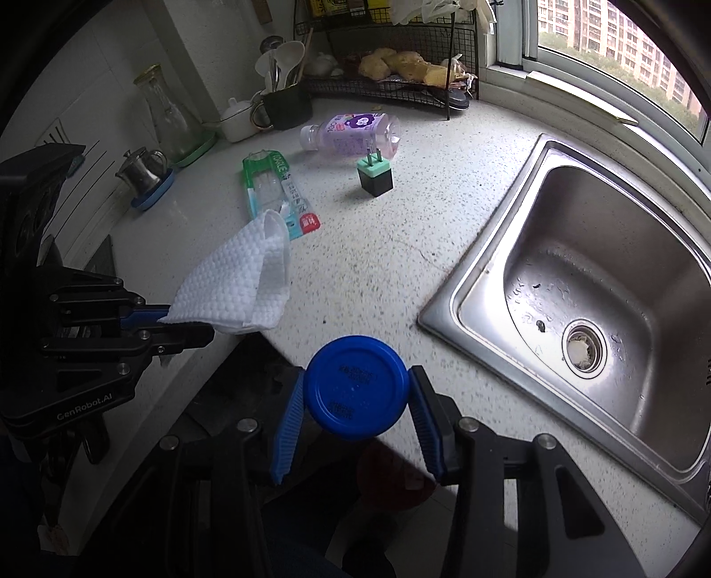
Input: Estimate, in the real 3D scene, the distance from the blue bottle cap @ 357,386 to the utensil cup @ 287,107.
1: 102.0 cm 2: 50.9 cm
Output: 2
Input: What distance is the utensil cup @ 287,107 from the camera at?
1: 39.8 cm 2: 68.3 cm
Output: 1
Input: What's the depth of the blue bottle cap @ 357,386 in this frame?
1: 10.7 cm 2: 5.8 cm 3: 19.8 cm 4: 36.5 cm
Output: 1
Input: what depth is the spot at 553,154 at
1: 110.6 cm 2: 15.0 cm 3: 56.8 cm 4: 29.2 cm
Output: 4
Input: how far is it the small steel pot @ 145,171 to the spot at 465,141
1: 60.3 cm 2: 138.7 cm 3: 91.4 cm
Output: 1
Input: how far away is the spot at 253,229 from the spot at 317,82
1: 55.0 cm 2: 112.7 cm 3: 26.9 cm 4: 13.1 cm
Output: 1
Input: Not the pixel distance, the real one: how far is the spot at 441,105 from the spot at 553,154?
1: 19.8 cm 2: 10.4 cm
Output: 1
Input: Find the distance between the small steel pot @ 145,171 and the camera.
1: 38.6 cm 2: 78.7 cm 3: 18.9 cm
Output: 1
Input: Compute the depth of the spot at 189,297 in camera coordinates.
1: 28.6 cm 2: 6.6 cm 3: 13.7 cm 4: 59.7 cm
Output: 3
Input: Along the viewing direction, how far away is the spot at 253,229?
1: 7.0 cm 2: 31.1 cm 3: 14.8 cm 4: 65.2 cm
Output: 3
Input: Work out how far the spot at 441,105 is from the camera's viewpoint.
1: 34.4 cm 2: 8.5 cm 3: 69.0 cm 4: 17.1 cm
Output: 1
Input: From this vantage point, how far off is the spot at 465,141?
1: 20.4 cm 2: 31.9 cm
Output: 2
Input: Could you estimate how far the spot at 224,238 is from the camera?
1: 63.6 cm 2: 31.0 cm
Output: 2
